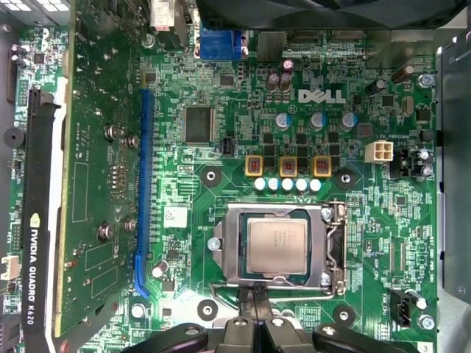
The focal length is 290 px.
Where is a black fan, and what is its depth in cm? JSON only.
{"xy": [274, 15], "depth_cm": 11.1}
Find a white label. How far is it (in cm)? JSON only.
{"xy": [175, 216], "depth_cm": 16.5}
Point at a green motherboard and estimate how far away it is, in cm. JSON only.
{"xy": [216, 112], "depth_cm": 16.7}
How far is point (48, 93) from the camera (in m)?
0.17
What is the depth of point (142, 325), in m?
0.16
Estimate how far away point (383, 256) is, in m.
0.16
